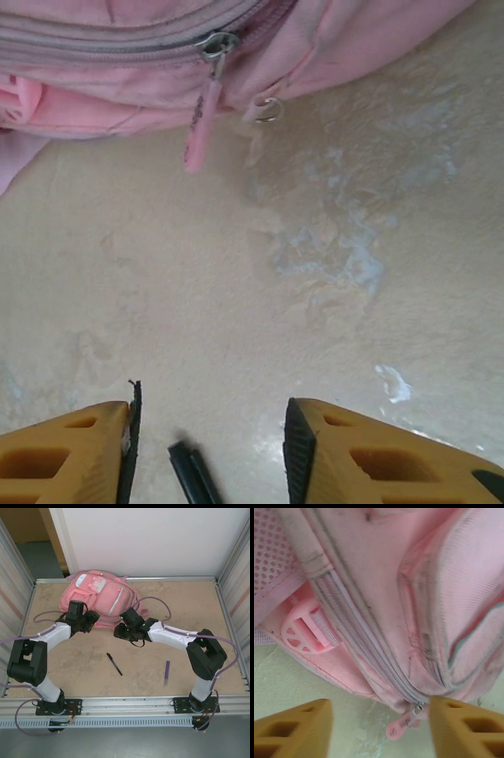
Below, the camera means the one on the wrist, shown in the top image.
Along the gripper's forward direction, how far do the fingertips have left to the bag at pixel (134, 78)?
Around 9.9 cm forward.
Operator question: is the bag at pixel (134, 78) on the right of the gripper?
no
